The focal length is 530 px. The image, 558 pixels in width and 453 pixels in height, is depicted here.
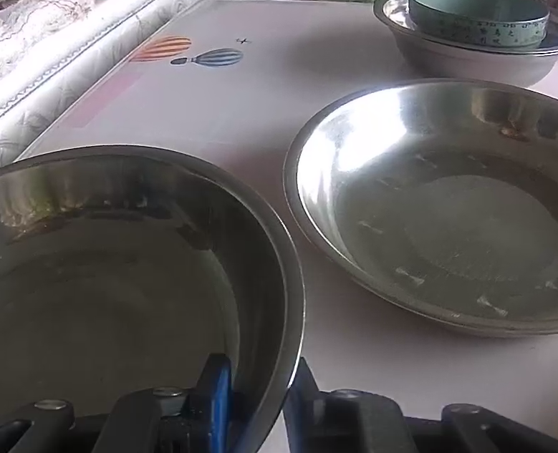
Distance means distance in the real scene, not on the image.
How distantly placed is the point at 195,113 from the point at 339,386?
0.244m

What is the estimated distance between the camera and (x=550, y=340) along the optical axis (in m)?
0.207

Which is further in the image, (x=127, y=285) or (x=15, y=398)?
(x=127, y=285)

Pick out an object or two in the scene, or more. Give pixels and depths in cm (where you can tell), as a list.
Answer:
- large steel bowl [74,293]: 19.5 cm
- teal bowl [477,10]
- steel basin [473,56]: 33.8 cm

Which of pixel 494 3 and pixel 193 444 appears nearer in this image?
pixel 193 444

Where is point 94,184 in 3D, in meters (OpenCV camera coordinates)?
(-0.073, -0.017, 0.206)

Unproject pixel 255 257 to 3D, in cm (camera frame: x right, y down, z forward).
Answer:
(-0.7, 1.0, 16.5)

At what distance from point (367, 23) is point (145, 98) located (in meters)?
0.238

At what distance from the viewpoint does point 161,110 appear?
39.0 centimetres

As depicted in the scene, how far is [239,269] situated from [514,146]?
0.206m

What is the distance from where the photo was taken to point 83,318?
0.189m

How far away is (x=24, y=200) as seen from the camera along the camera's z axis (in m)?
0.204

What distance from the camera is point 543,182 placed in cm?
27.9

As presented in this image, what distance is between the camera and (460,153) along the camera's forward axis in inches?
12.07

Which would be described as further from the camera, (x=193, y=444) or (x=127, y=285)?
(x=127, y=285)

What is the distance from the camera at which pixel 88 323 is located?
18.7 centimetres

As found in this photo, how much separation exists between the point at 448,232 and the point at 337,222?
2.25 inches

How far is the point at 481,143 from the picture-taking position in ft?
1.002
